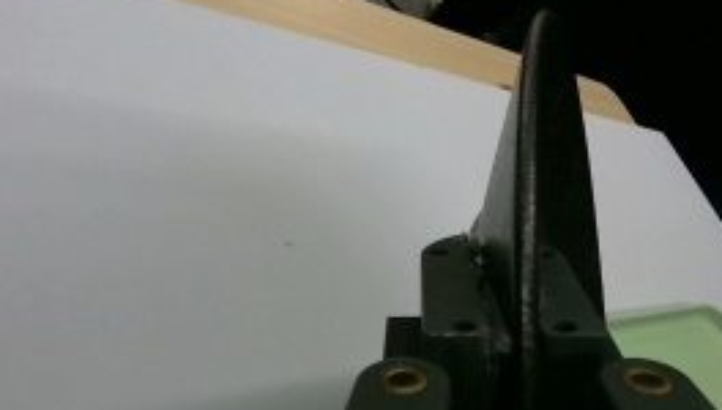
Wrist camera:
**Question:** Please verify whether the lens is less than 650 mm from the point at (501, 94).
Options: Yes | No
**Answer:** Yes

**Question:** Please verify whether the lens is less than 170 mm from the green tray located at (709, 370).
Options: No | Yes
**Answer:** No

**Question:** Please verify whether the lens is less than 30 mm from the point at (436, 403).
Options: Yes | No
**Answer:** No

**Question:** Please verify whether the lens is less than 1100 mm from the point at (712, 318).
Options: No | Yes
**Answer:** Yes

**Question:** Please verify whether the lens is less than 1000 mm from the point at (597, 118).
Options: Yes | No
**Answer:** Yes

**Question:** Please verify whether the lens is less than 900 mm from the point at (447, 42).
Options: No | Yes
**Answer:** Yes

